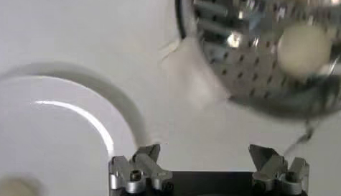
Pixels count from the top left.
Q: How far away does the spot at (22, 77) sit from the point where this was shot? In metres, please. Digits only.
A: 0.404
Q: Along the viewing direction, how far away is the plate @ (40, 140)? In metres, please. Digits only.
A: 0.441
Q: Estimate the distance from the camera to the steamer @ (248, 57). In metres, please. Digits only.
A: 0.330
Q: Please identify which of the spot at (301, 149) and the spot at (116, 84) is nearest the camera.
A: spot at (116, 84)
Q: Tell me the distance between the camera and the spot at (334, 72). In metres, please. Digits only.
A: 0.323
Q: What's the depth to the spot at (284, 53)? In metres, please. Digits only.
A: 0.321
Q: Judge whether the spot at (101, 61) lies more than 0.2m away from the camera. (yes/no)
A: Yes.
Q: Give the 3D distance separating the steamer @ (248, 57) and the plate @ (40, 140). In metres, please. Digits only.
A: 0.384
